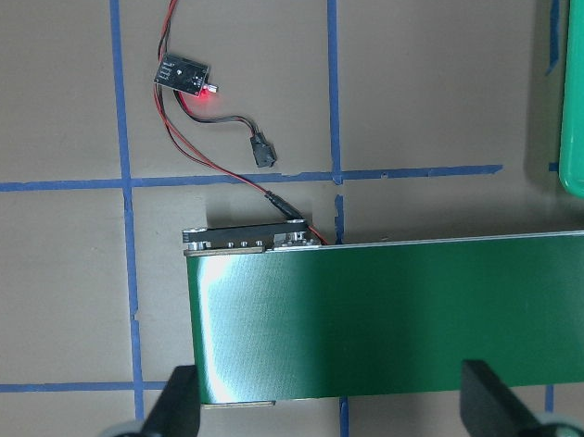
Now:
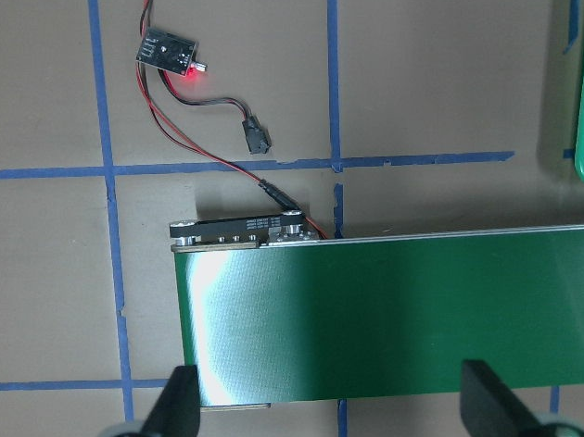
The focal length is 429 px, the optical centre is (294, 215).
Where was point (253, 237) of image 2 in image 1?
[259, 243]
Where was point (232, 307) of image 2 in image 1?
[240, 308]
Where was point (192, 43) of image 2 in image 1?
[205, 67]
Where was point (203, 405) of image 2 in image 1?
[210, 403]
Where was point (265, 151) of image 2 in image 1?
[271, 165]
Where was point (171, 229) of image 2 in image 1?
[184, 235]
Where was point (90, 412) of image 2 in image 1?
[102, 413]
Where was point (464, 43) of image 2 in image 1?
[454, 66]
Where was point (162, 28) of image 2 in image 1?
[178, 53]
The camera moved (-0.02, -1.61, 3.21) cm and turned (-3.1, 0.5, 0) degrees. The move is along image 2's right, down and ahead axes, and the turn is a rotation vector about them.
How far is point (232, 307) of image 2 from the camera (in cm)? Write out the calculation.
In image 1: (240, 308)
Lens distortion: small
Without the rotation = (240, 308) rotated by (3.1, -0.5, 0) degrees = (237, 284)
Shift in y = 284 − 307 = -23 px
Pixels from centre = 284 − 215 = 69 px
Depth = (focal length × move down − pixels from centre × move ahead) ÷ shift = (429 × (-1.61) − 69 × 3.21) ÷ (-23) = (-690.69 − 221.49) ÷ (-23) = -912.18 ÷ (-23) = 39.7 cm
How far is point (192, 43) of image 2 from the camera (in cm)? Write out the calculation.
In image 1: (205, 67)
Lens distortion: small
Without the rotation = (205, 67) rotated by (3.1, -0.5, 0) degrees = (199, 40)
Shift in x = 199 − 192 = 7 px, too small to triangulate
Estimated depth ≈ 42.6 cm
